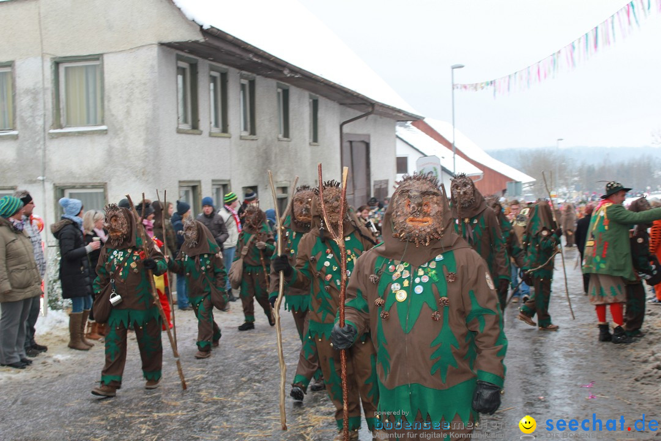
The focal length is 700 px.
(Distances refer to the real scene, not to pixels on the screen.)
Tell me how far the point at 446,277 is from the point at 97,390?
183 inches

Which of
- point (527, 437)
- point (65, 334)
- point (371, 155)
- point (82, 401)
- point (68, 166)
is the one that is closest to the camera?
point (527, 437)

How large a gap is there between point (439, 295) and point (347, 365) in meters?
1.83

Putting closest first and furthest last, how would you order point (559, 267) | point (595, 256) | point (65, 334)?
point (595, 256), point (65, 334), point (559, 267)

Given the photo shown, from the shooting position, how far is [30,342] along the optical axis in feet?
30.5

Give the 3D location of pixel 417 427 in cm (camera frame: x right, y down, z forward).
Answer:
(50, 119, 404)

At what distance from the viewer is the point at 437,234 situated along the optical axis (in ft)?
13.5

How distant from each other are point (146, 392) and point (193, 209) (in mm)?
7878

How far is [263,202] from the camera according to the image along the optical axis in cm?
1788

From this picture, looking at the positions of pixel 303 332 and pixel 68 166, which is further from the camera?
pixel 68 166

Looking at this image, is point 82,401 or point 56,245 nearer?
point 82,401

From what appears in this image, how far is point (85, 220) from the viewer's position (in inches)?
400

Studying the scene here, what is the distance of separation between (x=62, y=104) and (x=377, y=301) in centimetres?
1191

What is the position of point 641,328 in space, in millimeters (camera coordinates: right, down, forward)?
(4126, 1435, 9344)

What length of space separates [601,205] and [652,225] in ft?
8.36

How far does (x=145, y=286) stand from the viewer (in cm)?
748

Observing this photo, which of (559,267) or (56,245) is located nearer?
(56,245)

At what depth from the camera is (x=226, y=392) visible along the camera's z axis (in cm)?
738

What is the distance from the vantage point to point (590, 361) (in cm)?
812

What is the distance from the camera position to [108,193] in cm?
1381

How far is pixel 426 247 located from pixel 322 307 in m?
2.09

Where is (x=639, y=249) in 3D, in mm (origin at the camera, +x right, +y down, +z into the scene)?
(3834, 361, 8734)

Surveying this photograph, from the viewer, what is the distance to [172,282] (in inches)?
527
